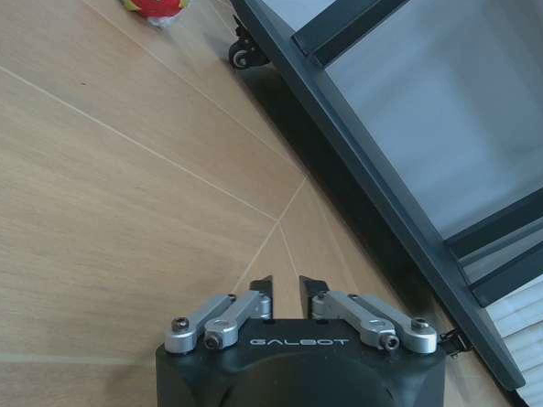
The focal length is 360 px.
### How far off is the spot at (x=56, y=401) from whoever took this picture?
Looks like 11 cm.

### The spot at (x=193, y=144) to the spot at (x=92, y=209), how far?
Best guess: 14 cm.

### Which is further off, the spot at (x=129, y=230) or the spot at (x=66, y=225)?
The spot at (x=129, y=230), I'd say.

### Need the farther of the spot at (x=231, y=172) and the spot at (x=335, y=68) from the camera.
The spot at (x=335, y=68) is the more distant one.

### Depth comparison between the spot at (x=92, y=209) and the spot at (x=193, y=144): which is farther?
The spot at (x=193, y=144).

